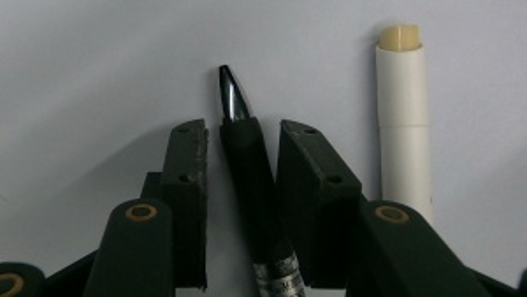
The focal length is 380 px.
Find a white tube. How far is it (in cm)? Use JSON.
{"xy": [403, 127], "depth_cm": 10.5}
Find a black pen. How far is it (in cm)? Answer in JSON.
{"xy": [255, 197], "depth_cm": 9.1}
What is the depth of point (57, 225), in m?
0.110
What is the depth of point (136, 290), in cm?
5.0
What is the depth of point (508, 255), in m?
0.113
